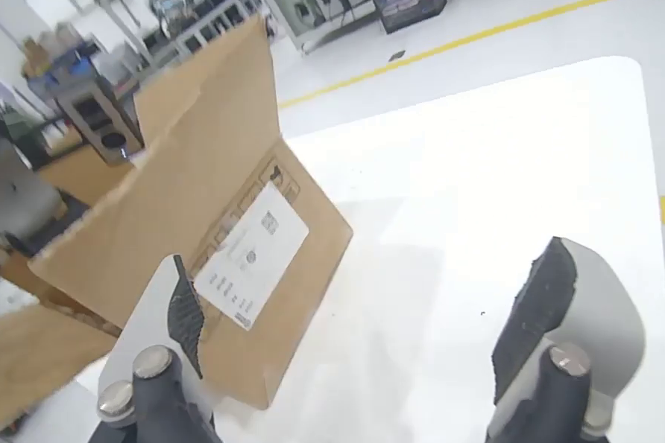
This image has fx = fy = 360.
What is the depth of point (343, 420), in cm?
31.4
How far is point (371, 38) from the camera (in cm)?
297.8
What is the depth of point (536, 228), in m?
0.334
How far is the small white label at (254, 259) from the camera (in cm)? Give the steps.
True size ≈ 12.7 cm
Edge pixels: (217, 309), (294, 208)
Size in the image = √((294 − 217)² + (309 − 208)²) = 127 px
Depth = focal length × true size / size in the image = 360 × 12.7 / 127 = 36.0 cm
